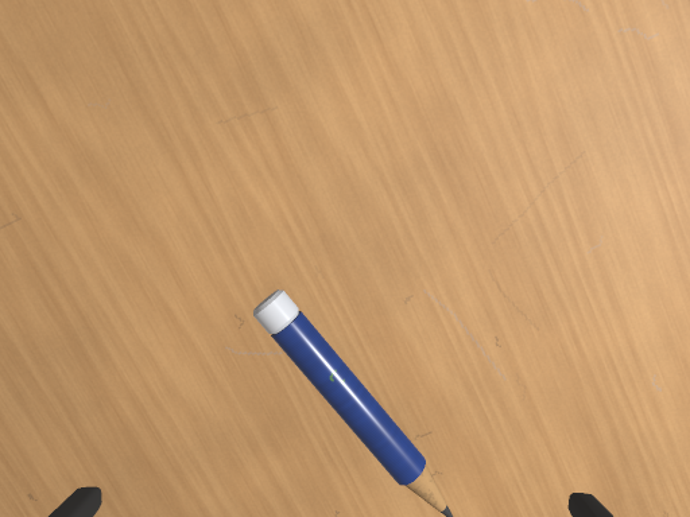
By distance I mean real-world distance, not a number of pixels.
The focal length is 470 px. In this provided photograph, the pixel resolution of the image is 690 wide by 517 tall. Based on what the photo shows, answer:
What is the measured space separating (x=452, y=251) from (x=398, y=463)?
0.201ft

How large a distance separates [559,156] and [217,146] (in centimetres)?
9.3

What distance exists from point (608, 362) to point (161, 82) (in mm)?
148

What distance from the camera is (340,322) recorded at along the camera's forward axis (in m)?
0.134

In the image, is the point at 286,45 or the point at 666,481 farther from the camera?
the point at 666,481

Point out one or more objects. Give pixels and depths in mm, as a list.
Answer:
- pen [348, 396]: 127 mm

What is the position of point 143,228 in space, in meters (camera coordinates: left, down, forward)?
(0.056, -0.008, 0.130)

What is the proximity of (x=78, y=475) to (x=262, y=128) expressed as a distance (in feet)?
0.390

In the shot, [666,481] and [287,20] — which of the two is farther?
[666,481]

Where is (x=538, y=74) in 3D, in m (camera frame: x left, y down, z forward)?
(-0.051, -0.049, 0.123)

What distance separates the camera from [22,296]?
133 millimetres

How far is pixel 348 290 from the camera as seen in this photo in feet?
0.436

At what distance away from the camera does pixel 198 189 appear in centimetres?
12.8

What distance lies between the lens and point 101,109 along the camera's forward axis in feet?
0.410

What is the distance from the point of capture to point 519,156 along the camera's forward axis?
0.127 metres

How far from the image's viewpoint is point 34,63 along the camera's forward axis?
0.404ft

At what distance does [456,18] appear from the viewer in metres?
0.121
